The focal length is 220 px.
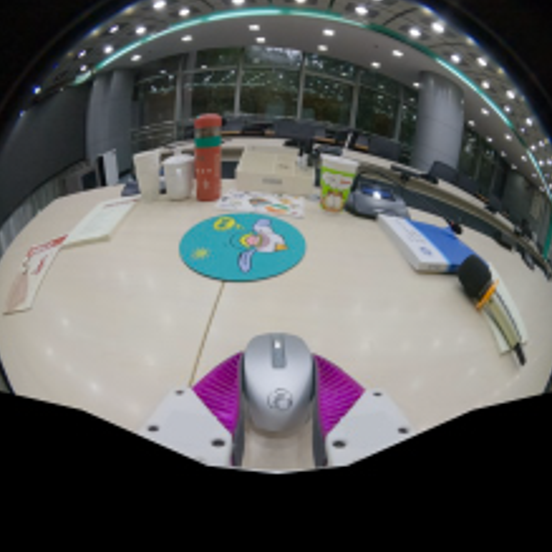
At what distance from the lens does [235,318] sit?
0.250m

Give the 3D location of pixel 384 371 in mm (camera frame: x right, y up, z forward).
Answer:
(118, -105, 204)

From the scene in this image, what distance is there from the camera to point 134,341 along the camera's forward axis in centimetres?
20.5

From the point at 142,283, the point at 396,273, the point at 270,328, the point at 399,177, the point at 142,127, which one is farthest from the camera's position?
the point at 142,127

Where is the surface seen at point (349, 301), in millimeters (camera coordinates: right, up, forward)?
(99, -34, 286)

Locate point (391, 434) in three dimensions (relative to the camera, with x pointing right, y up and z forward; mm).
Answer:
(47, -65, 62)

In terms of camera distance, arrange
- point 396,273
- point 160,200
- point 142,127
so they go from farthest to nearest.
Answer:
point 142,127 > point 160,200 > point 396,273

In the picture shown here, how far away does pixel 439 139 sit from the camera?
2324 mm

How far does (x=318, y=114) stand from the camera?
396.7 centimetres

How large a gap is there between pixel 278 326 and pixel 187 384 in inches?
4.69

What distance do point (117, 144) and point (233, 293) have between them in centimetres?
531.7

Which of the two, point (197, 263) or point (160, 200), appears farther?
point (160, 200)

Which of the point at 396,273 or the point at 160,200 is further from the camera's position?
the point at 160,200

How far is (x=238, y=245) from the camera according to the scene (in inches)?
14.24

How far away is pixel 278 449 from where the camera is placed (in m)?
0.141

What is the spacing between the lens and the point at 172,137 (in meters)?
3.866

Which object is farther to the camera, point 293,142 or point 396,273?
point 293,142

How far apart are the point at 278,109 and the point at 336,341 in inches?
206.63

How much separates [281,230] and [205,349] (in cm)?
26.9

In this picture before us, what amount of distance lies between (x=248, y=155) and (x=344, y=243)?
417 mm

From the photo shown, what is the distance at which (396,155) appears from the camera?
2.383 meters

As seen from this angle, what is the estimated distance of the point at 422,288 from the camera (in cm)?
31.9

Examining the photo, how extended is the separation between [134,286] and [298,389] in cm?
26.7
